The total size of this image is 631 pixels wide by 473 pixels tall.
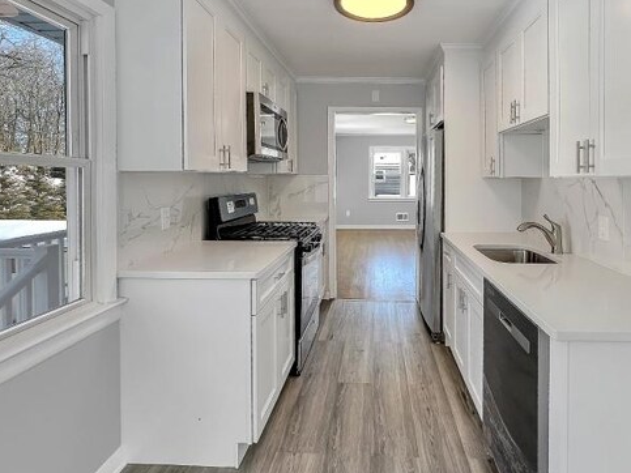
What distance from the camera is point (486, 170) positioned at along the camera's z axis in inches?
161

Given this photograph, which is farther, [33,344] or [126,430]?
[126,430]

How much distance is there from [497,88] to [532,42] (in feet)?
2.59

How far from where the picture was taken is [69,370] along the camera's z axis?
6.85 feet

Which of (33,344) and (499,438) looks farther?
(499,438)

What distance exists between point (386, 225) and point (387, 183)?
1.01 m

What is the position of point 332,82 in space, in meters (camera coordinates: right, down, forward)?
(0.17, -1.55, 5.78)

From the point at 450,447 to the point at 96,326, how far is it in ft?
5.48

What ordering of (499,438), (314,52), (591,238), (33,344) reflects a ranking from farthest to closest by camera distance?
(314,52) > (591,238) > (499,438) > (33,344)

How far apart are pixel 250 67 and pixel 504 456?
2.80m

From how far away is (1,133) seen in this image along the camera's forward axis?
1.80m

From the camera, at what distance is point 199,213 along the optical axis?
3.76 m

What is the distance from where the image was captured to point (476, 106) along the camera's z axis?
14.0 ft

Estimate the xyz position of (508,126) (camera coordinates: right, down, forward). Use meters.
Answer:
(1.17, -0.66, 3.42)

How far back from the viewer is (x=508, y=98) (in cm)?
342

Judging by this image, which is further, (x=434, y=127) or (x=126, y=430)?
(x=434, y=127)

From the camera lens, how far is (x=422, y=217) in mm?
4973

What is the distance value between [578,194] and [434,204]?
1.47 metres

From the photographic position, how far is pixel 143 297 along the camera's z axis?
2481 millimetres

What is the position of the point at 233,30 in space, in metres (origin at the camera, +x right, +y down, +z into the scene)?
(-0.48, -1.19, 3.34)

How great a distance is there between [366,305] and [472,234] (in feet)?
6.19

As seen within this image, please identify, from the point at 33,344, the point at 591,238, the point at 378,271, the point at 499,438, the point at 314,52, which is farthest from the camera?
the point at 378,271

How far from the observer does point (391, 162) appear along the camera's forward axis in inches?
539
